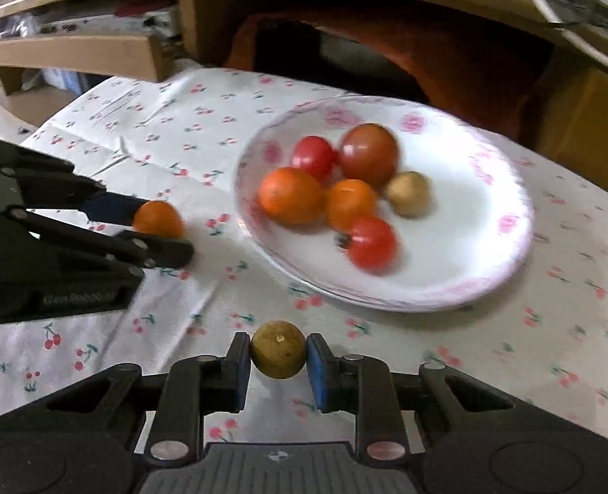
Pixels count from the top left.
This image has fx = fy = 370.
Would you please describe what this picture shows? A black gripper holds a small round yellow-brown object near a plate of red, orange and brownish tomato-like fruits on a patterned cloth, while another black gripper at the left holds an orange one.
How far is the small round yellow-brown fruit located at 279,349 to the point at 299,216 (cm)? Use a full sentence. The straight-line distance between the small round yellow-brown fruit located at 279,349 and the point at 299,216 is 9.3 centimeters.
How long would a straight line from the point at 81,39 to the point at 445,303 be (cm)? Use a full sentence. The point at 81,39 and the point at 445,303 are 49.8 centimeters apart.
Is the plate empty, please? No, there are several small round fruits on it.
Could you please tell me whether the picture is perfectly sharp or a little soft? A little soft and grainy.
